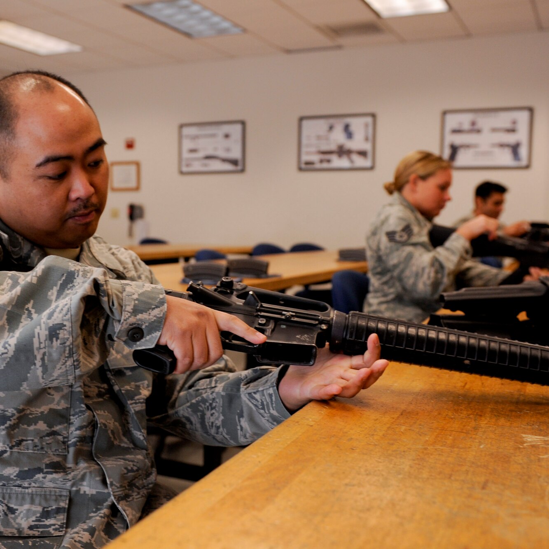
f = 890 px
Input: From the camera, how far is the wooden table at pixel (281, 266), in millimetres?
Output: 4007 millimetres
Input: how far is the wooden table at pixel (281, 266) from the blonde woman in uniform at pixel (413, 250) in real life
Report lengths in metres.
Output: 1.038 metres
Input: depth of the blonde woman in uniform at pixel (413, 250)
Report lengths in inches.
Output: 120.4 inches
